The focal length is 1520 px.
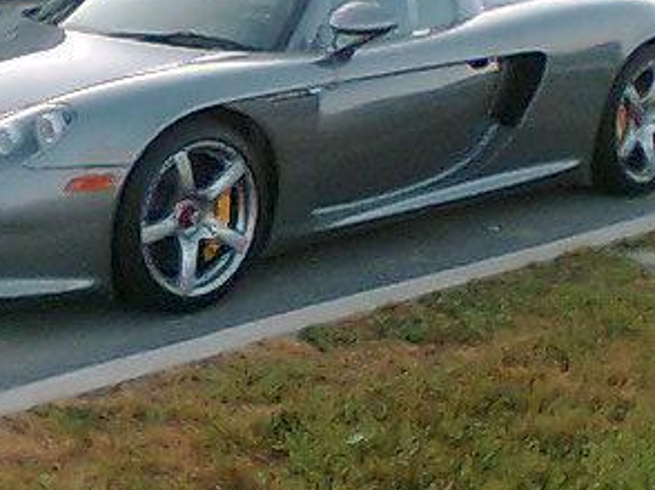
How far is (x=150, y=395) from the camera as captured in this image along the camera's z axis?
4.18 meters

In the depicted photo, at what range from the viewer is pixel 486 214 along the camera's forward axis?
6.59 metres

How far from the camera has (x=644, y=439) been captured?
4115 mm

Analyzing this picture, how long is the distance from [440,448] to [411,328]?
36.8 inches

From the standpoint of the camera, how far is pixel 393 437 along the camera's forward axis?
3.99 metres

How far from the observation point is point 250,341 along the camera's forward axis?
464 centimetres

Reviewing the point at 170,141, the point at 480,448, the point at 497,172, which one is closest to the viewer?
the point at 480,448

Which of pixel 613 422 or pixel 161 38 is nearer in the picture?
pixel 613 422

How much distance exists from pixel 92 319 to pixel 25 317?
0.22 meters

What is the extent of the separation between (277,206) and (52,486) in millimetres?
1976

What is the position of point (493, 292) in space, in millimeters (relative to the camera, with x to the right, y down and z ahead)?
(566, 163, 5241)

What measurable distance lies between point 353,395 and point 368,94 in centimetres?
167

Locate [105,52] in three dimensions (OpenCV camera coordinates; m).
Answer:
(-0.80, -0.69, 5.44)

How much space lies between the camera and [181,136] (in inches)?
196

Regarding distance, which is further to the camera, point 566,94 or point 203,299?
point 566,94

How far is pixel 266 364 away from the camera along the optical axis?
14.6 ft

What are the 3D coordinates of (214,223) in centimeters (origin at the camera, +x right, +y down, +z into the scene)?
(-38, -7, 516)

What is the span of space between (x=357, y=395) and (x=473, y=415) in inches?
12.7

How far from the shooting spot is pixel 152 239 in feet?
16.3

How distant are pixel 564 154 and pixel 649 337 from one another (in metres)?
1.82

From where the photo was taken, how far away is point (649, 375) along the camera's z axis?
4.58m

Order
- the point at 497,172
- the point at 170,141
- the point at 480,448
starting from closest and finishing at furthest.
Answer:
1. the point at 480,448
2. the point at 170,141
3. the point at 497,172

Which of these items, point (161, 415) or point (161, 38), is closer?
point (161, 415)
